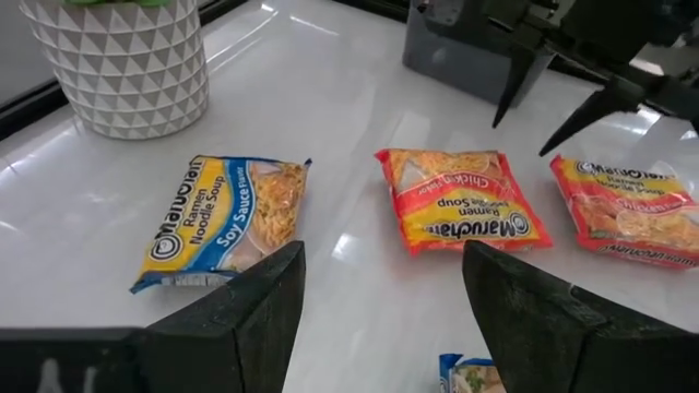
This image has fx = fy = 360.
How far should the end effector advance along its axis to be level with the orange-red crinkly plastic chicken-flavour packet near column 631, row 206 (m)? Roughly is fine.
Answer: 0.22 meters
Lateral offset direction of the orange-red crinkly plastic chicken-flavour packet near column 631, row 206 relative to the TCP: left or right?
Answer: right
